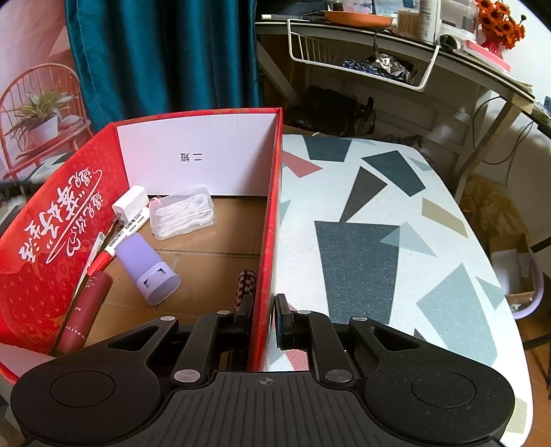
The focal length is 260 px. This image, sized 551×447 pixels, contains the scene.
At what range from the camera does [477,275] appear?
0.254m

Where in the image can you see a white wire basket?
(362, 58)

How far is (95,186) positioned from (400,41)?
597 mm

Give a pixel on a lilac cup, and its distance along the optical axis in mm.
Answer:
(148, 270), 239 mm

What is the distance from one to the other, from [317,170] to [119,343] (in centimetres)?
39.2

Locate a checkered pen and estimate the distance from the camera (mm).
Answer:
[244, 287], 234 mm

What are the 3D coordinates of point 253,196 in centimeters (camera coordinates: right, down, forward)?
(-1.7, -5.9, 33.9)

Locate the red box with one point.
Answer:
(269, 213)

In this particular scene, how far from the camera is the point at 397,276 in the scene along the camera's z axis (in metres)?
0.261

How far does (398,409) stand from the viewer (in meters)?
0.041

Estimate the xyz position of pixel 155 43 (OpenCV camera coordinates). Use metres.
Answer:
(-0.224, -0.400, 0.370)

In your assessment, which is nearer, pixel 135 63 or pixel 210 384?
pixel 210 384

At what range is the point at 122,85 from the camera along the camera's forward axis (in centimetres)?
42.8

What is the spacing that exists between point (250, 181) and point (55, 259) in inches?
9.72

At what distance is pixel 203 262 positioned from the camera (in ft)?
0.890

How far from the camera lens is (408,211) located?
0.337 metres

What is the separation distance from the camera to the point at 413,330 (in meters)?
0.216

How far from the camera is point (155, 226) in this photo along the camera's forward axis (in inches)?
11.62

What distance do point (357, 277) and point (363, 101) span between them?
0.992 m

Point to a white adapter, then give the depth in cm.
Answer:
(128,203), 29.0 cm

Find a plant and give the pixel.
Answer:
[37,116]

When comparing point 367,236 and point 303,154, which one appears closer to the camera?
point 367,236

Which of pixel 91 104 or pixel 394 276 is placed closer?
pixel 394 276
